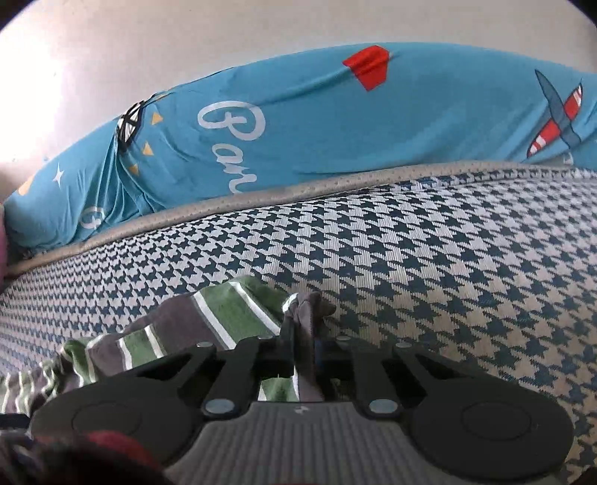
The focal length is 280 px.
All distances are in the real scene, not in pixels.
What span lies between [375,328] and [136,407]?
5.82 inches

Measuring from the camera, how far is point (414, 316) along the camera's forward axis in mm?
168

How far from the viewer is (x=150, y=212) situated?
0.356 meters

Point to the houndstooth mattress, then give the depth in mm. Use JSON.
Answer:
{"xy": [448, 269], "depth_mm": 188}

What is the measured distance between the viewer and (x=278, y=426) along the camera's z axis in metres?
0.050

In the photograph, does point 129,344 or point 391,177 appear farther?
point 391,177

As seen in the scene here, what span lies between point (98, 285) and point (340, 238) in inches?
11.34

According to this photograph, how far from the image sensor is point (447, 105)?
265 millimetres

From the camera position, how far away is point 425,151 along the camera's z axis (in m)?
0.288

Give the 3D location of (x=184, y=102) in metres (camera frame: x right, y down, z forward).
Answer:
(-0.155, -0.202, 0.297)

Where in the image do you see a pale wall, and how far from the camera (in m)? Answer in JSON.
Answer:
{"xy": [186, 40], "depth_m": 0.298}

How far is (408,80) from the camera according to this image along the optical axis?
0.260 metres

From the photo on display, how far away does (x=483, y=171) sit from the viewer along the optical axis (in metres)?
0.275

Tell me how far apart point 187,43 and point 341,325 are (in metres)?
0.439

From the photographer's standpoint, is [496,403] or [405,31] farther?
[405,31]

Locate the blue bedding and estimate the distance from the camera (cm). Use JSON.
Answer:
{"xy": [335, 122], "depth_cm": 28.0}

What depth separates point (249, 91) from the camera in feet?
0.922

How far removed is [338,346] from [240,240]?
19.5 centimetres

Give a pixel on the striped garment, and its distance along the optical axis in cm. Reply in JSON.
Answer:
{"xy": [224, 317], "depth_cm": 17.1}

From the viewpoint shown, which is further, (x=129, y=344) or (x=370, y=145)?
(x=370, y=145)

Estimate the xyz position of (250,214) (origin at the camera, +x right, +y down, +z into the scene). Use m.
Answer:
(-0.060, -0.049, 0.306)
